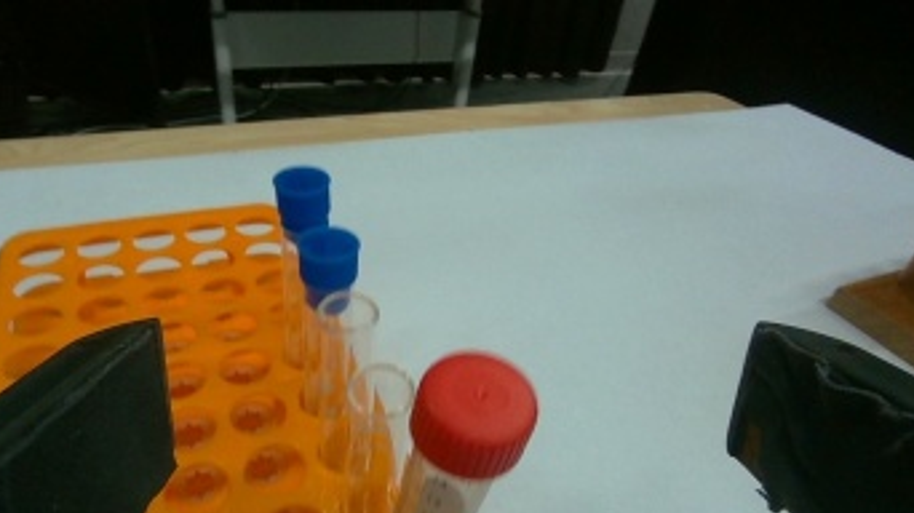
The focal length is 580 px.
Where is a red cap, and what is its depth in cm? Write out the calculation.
Location: (477, 399)
Endpoints: (412, 415), (535, 415)
Span in pixels = 535 - 412 = 123 px
Real span ≈ 2.1 cm
Depth = focal length * real span / span in pixels = 580 * 2.1 / 123 = 9.9 cm
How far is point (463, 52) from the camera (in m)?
1.811
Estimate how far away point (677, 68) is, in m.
1.412
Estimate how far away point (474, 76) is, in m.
2.393
